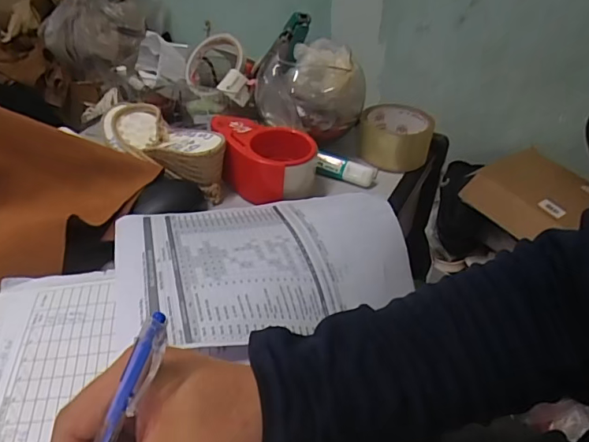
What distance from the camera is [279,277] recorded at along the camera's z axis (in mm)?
375

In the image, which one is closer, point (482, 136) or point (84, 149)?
point (84, 149)

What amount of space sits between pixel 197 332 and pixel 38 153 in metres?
0.312

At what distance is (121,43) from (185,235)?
3.758ft

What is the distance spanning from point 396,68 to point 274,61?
77.4 centimetres

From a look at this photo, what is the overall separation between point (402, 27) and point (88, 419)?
4.134ft

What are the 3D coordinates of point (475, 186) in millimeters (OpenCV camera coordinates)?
(414, -79, 1078)

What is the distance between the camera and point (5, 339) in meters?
0.316

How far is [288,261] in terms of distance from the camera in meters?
0.395

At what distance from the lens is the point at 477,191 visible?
1078 millimetres

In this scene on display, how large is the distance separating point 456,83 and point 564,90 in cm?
24.5

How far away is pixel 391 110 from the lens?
63.0 centimetres

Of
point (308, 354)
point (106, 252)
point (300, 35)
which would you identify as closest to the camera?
point (308, 354)

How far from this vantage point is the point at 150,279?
0.359 meters

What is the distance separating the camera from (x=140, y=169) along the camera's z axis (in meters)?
0.505

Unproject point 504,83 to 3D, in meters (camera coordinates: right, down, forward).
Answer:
(0.533, -0.350, 1.204)

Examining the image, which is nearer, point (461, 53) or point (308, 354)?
point (308, 354)

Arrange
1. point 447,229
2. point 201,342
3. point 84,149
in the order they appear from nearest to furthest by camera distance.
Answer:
point 201,342 → point 84,149 → point 447,229

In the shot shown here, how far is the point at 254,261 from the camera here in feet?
1.272

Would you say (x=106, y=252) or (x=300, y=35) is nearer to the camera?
(x=106, y=252)

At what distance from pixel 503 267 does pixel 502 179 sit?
0.844 meters

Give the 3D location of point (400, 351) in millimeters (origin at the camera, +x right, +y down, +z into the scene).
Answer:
(62, 77, 272)

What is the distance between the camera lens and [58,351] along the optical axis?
31.0cm
